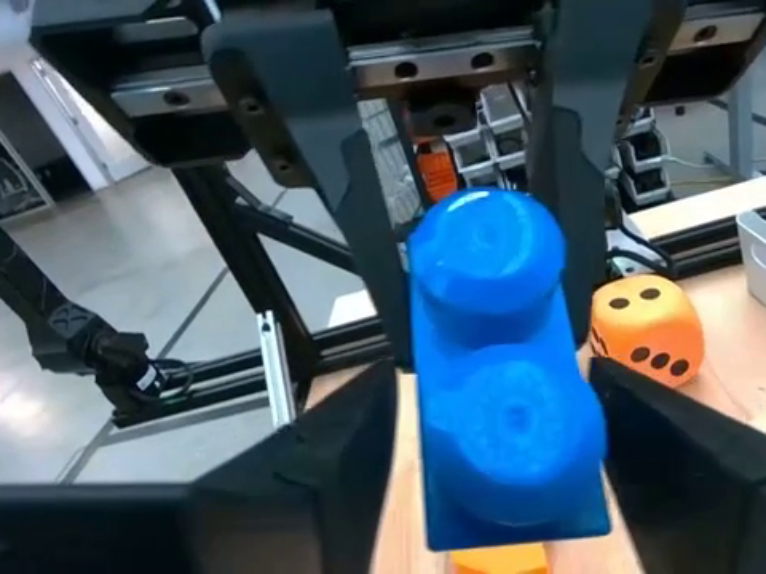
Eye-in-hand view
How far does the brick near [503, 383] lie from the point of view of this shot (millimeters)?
77
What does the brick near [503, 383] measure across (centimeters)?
2.7
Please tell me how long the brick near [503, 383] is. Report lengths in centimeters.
5.9
